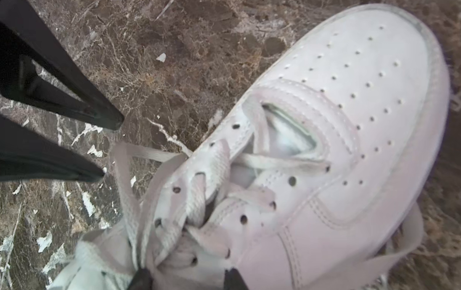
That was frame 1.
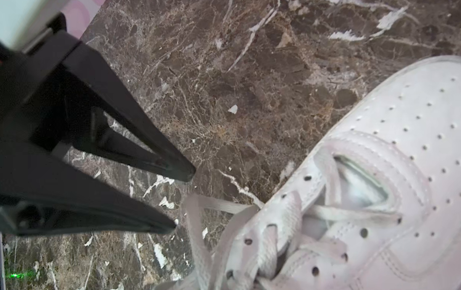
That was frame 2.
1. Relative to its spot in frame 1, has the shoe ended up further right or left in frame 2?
right
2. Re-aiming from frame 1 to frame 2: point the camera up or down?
up
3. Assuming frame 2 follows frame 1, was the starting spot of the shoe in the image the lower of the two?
no
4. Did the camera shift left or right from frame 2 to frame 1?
right
